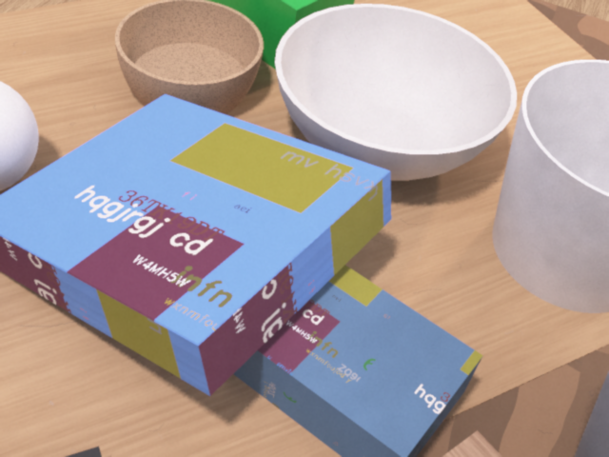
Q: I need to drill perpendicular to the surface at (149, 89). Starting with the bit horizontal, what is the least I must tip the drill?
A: 9 degrees.
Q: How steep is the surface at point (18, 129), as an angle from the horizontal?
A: 62 degrees.
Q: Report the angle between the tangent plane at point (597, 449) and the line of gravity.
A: 9 degrees.
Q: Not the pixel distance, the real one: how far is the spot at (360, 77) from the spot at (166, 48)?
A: 11.9 centimetres.
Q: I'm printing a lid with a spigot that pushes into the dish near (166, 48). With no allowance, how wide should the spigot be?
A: 7.8 centimetres.
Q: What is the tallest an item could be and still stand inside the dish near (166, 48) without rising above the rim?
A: 2.6 centimetres.
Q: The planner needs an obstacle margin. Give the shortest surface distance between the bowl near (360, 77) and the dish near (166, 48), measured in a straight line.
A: 1.5 centimetres.
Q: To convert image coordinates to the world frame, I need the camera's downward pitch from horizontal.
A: 47 degrees.
